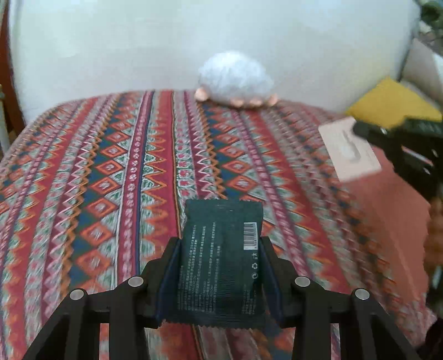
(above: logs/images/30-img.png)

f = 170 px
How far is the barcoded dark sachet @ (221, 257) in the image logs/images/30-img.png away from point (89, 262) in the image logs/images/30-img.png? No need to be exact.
Approx. 16 centimetres.
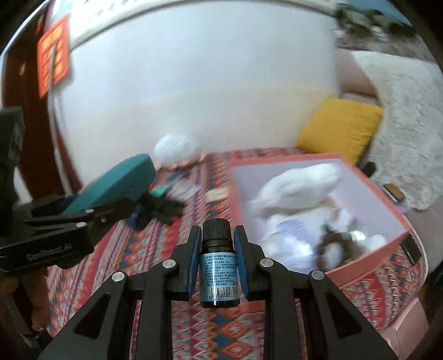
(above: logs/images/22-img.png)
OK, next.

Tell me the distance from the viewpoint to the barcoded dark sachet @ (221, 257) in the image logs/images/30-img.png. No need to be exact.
Approx. 9 centimetres.
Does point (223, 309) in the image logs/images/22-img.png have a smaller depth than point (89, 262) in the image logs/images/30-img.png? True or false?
False.
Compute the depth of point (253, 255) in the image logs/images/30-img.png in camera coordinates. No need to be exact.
Approx. 9 centimetres.
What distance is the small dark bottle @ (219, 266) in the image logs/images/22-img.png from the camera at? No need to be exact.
Approx. 9 centimetres.
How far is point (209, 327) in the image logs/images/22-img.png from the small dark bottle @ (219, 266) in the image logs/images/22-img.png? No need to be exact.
Approx. 21 centimetres.
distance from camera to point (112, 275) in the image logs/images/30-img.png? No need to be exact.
Approx. 14 centimetres.
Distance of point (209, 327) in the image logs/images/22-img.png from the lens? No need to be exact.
Approx. 20 centimetres.
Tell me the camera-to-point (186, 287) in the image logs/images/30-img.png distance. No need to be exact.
Approx. 9 centimetres.
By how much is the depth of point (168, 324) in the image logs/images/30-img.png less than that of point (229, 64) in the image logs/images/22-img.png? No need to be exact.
49 centimetres.
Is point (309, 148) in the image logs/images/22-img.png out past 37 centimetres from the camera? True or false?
True.
